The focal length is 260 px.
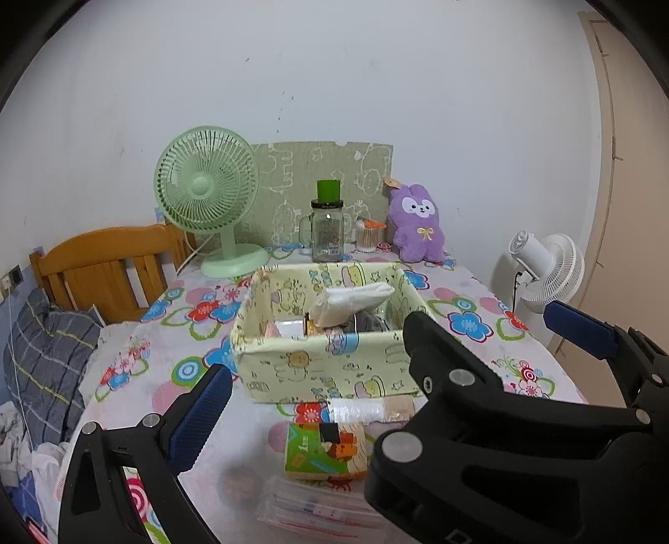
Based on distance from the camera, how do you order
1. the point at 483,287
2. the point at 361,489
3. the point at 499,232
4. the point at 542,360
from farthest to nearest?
the point at 499,232 > the point at 483,287 > the point at 542,360 > the point at 361,489

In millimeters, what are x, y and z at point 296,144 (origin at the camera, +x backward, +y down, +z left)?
(-574, -376, 105)

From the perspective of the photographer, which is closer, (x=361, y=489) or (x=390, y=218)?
(x=361, y=489)

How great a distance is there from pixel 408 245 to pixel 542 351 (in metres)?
0.38

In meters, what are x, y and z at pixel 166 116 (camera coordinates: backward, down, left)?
(-0.462, -0.480, 0.467)

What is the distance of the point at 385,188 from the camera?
657 millimetres

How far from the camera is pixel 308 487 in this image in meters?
0.16

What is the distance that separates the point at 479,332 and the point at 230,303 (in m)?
0.43

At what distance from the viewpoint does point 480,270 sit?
82.0 cm

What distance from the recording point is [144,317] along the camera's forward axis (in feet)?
1.27

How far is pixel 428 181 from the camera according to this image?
2.151 ft

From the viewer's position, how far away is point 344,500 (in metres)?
0.15

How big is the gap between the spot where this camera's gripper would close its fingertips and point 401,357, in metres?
0.13

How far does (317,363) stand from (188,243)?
22.92 inches

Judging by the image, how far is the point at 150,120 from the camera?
0.45m

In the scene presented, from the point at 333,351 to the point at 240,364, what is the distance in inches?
3.41

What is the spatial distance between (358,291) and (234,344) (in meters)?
0.15

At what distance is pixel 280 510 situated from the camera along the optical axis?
150 mm

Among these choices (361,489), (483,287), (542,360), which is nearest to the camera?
(361,489)

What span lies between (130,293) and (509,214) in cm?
135.3

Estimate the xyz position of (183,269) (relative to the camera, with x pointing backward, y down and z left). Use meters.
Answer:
(-0.570, -0.059, 0.392)

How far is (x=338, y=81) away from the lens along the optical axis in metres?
0.49

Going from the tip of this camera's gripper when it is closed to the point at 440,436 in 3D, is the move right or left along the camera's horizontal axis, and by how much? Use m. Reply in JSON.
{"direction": "right", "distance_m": 0.025}

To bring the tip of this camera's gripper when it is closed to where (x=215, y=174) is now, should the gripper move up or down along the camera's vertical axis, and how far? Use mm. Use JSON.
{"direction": "up", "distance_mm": 245}

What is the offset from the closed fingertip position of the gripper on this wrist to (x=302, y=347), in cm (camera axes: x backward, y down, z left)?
(-8.1, 1.2, 2.9)

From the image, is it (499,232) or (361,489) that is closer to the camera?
(361,489)
